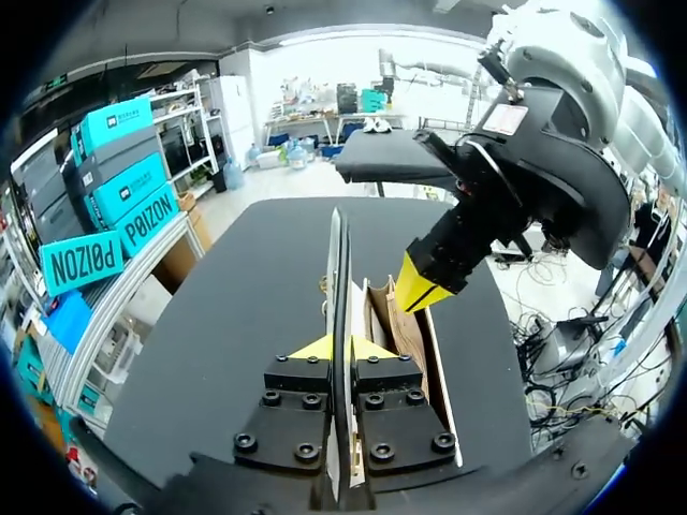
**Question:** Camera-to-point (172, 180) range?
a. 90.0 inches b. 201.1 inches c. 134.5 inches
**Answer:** a

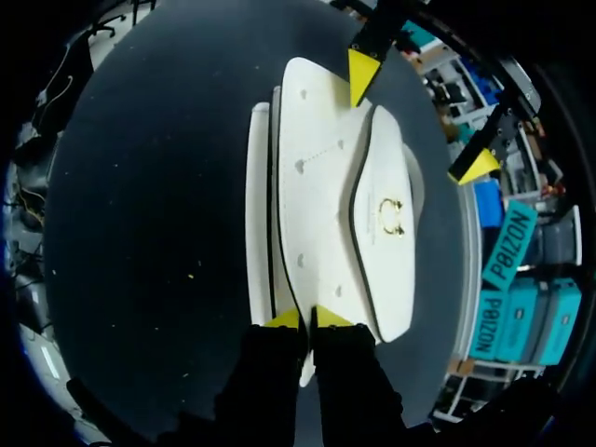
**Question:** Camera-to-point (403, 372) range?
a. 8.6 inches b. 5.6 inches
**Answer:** a

